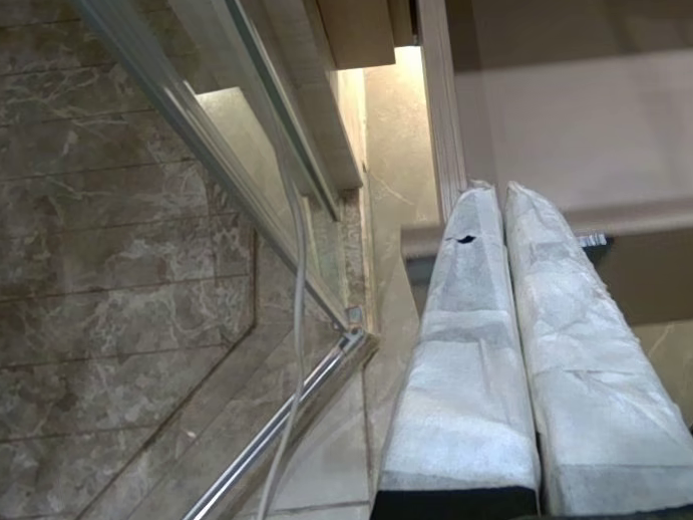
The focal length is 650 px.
(1) depth check: the spot at pixel column 395, row 356 vs the spot at pixel column 118, row 162, which is farther
Solution: The spot at pixel column 118, row 162
(2) Estimate how far the spot at pixel column 118, row 162 lies from the spot at pixel column 43, row 359 in the physical scene.
Solution: 8.4 cm
(3) what is distance of the spot at pixel column 11, row 159 to the camera
Solution: 29.2 cm
(4) How far into the scene is the spot at pixel column 86, row 441, counting from the camera?
Solution: 25.5 cm
(5) Could you check if the spot at pixel column 373, row 401 is closer to the camera than 50 cm? Yes or no?
Solution: Yes
(6) Camera-to-spot at pixel column 228, row 308 range?
Solution: 26.3 cm
(7) How far is the spot at pixel column 43, row 359 from where the picture was taken?
Solution: 26.5 cm
